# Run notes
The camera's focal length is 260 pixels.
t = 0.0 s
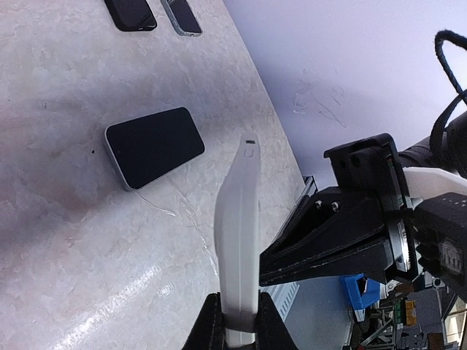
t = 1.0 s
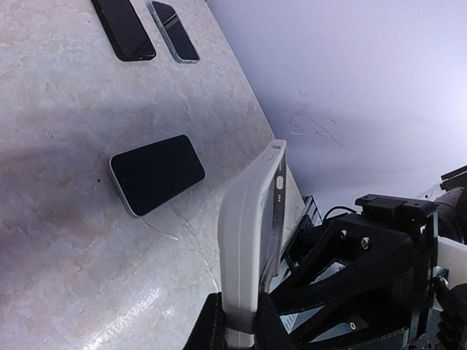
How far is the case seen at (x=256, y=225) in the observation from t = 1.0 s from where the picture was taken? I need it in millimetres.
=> I'd say 68mm.
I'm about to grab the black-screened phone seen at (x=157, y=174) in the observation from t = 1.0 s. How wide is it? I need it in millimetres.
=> Somewhere near 70mm.
